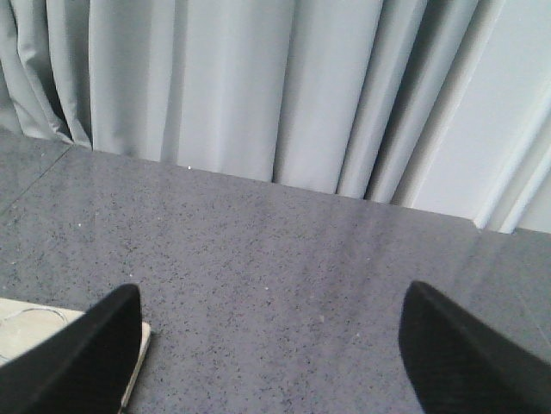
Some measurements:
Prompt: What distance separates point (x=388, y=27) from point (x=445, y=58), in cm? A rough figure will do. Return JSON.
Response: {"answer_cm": 9}

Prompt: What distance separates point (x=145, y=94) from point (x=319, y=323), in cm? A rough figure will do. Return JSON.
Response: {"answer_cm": 43}

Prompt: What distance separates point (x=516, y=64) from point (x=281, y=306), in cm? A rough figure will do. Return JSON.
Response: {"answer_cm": 46}

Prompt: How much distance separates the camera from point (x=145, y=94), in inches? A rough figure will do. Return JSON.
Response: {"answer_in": 26}

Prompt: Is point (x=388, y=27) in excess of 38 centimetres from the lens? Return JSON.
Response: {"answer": true}

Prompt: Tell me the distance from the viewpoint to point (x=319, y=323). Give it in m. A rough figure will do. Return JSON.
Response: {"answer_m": 0.46}

